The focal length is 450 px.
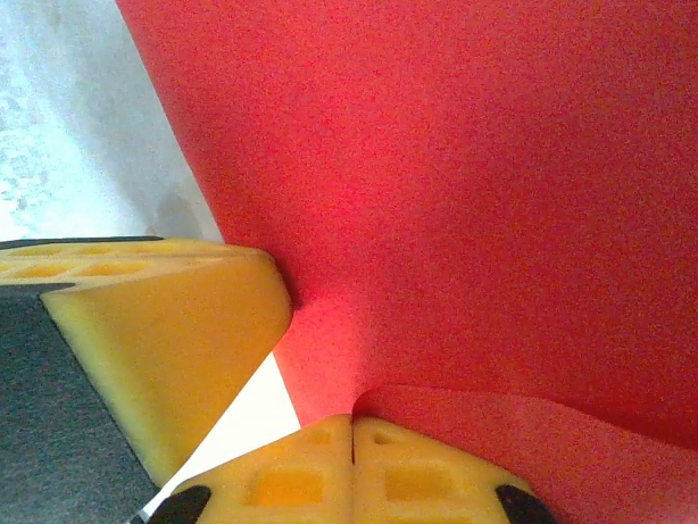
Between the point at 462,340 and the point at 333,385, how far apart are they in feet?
0.124

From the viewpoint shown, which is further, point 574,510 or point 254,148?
point 254,148

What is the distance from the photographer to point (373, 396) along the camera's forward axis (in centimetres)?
8.5

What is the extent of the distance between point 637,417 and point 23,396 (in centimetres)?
8.0

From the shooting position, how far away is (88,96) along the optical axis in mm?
137

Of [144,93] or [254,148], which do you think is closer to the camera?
[254,148]

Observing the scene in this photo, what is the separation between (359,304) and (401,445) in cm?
2.5

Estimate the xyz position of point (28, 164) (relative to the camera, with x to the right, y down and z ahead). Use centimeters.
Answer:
(-16.5, -5.0, 22.9)

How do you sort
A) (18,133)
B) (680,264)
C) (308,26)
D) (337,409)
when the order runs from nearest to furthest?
(680,264) < (308,26) < (337,409) < (18,133)

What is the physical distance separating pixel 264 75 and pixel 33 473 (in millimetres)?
72

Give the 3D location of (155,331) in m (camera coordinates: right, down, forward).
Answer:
(-0.030, 0.011, 0.069)

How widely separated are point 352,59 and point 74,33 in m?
0.108

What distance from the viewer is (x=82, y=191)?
0.178m

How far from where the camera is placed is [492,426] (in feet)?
0.213

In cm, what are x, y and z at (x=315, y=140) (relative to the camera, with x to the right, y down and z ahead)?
(-0.5, -1.9, 7.2)

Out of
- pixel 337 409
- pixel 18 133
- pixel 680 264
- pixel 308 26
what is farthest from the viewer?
pixel 18 133

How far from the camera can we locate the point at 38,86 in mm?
170

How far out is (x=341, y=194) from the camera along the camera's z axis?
0.072 meters

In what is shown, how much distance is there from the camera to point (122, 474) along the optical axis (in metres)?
0.068

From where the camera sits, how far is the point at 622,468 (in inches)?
2.03

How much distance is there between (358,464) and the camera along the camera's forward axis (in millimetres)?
69

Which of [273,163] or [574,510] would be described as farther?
[273,163]

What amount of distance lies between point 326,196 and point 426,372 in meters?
0.033
